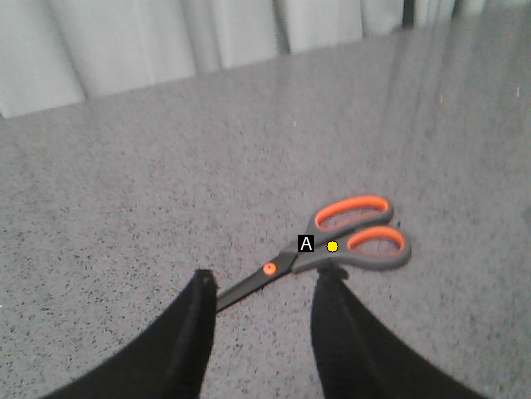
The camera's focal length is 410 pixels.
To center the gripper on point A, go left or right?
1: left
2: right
2
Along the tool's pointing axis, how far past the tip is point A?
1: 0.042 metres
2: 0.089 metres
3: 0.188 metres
3
